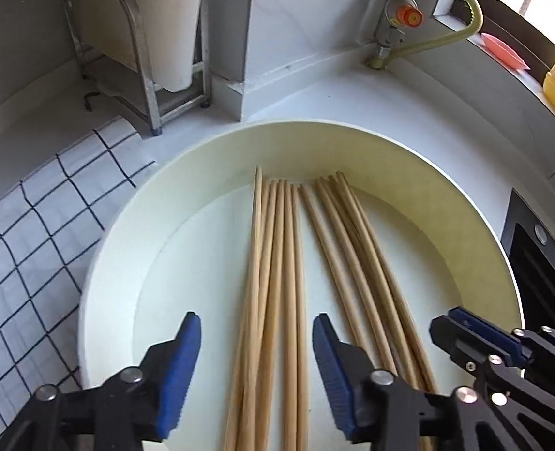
From where the camera stands, is the point at x=496, y=305 or the point at x=441, y=284 closer?
Answer:
point at x=496, y=305
Checking: how far is the point at x=237, y=385 from my camera right now? Use centimeters.
Answer:
16.2
The point at x=317, y=404 is how far from the camera? Use centimeters.
Answer:
16.4
What is the distance between the camera and the point at x=264, y=285? Use centimeters.
Answer:
19.6
what depth is the point at x=11, y=349 at
Use centimeters.
Answer:
15.6
What distance separates the point at x=312, y=383 from the point at x=11, y=349? Use centimeters.
Answer:
24.7
The point at x=264, y=285 is how far from the point at x=441, y=284? Use centimeters.
Answer:
15.4
Need depth of the point at x=312, y=383 from the camera. Use centimeters.
Answer:
17.1
